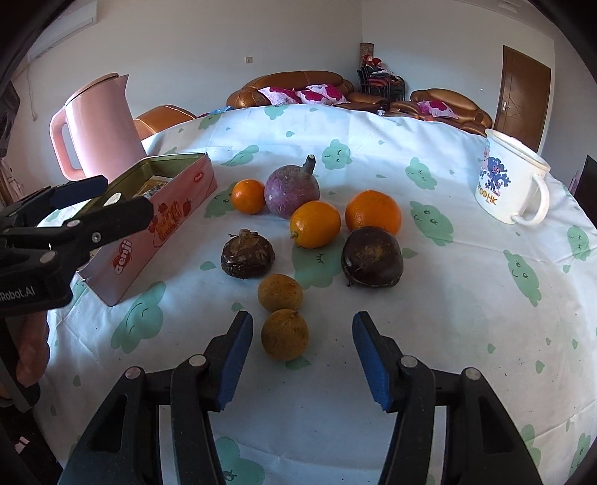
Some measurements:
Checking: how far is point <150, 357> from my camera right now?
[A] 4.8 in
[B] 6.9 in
[A]
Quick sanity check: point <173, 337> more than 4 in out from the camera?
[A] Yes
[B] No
[A]
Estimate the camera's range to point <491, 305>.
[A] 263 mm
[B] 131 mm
[B]
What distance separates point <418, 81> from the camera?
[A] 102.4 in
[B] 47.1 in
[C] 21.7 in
[A]
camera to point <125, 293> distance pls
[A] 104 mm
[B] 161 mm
[B]
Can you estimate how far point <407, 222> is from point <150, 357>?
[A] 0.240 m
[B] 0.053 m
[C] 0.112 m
[A]
